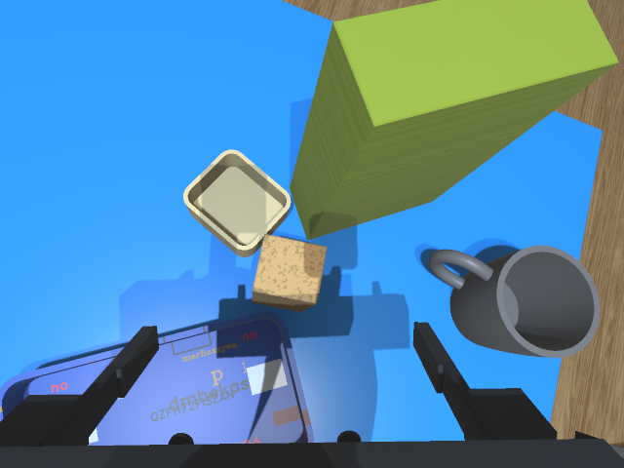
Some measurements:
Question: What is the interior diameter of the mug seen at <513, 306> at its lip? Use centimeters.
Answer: 7

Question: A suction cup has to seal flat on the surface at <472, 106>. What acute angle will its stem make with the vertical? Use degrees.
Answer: 90

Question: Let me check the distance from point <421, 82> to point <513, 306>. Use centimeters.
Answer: 26

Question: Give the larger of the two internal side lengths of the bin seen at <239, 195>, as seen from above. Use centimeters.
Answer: 6

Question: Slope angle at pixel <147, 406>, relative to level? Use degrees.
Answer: 0

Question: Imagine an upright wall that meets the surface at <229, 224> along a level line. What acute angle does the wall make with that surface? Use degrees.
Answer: 90

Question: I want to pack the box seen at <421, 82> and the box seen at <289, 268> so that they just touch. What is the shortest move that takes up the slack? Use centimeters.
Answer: 2

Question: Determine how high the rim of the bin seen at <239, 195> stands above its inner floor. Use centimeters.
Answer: 3

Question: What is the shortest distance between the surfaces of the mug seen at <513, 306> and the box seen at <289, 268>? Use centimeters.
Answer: 9

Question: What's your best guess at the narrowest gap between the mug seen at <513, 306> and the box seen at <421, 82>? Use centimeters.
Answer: 4

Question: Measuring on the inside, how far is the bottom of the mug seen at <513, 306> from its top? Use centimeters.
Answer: 8

